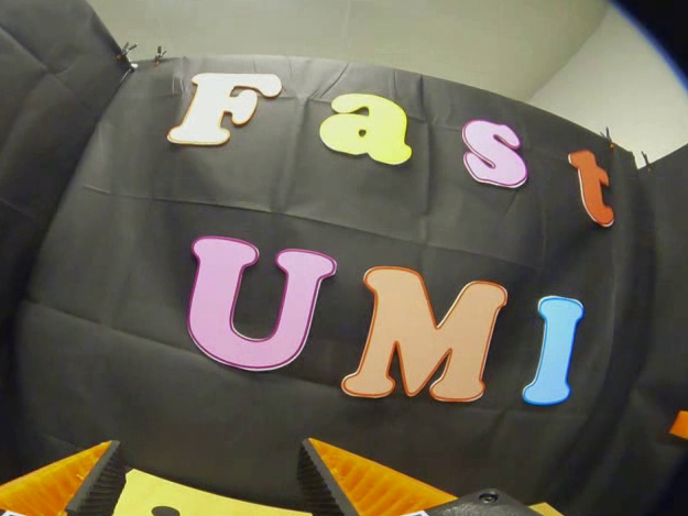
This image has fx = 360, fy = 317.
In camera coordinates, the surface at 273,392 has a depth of 0.626 meters.
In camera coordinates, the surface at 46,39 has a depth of 0.459 meters.
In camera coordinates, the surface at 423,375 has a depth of 0.679 meters.
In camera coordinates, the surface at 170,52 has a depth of 0.991 meters.
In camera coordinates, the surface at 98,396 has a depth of 0.549 meters.
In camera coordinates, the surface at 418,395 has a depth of 0.670 meters.
